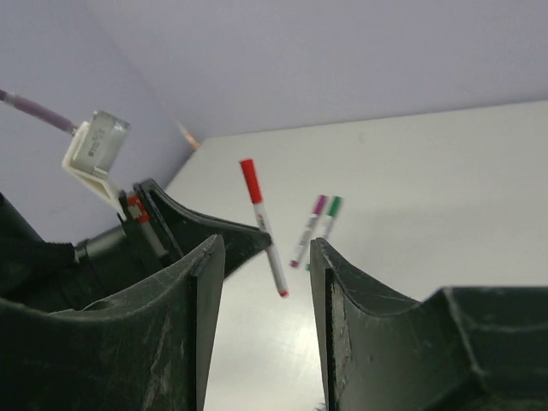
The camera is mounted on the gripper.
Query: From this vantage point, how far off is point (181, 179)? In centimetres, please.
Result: The camera is separated from point (181, 179) by 85 cm.
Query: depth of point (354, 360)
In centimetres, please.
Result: From the viewpoint of this photo, point (354, 360) is 6 cm away.
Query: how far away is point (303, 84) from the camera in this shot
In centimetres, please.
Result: In camera coordinates, point (303, 84) has a depth of 68 cm.
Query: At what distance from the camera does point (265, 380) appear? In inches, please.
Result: Relative to the camera, point (265, 380) sits at a depth of 16 in.
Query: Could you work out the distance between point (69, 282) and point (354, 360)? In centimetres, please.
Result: Going straight from point (69, 282) to point (354, 360) covers 24 cm.
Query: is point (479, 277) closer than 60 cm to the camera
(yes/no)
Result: yes
